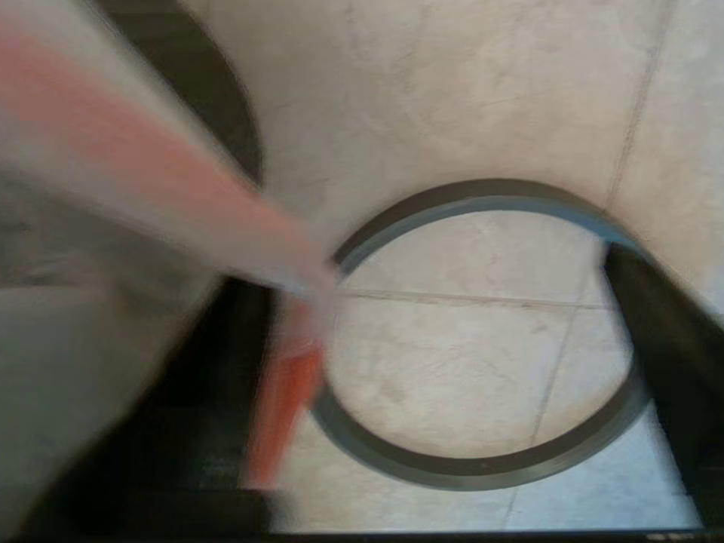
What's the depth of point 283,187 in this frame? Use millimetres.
283 millimetres
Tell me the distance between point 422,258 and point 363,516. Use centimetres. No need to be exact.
28 centimetres
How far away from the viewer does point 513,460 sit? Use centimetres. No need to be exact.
39 centimetres
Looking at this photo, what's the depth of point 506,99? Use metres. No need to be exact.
0.25 metres
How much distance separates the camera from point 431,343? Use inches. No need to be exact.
13 inches
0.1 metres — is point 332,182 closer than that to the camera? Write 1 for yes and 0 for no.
0
